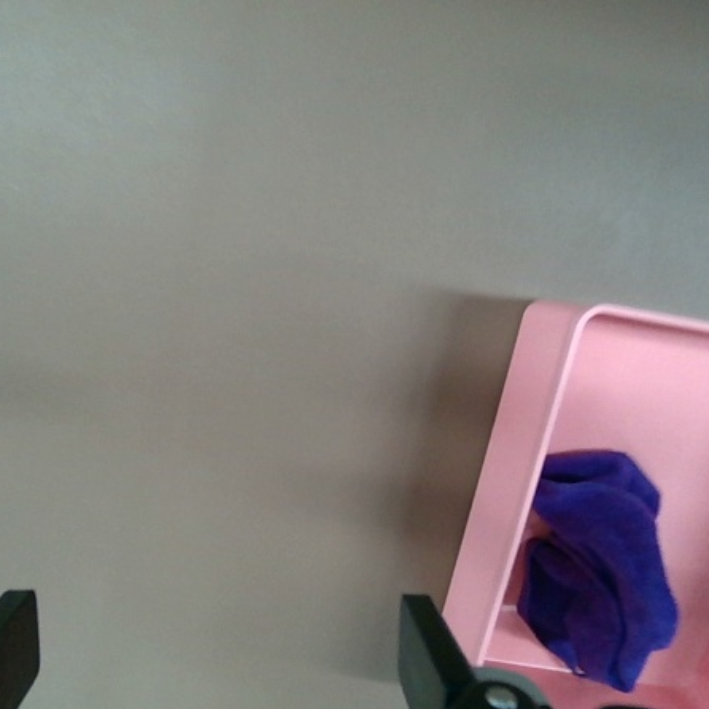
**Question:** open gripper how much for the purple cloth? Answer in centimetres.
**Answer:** 9.9 centimeters

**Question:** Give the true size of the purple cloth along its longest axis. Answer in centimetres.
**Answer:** 16.5 centimeters

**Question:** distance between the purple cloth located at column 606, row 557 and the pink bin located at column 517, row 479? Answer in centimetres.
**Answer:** 9.6 centimeters

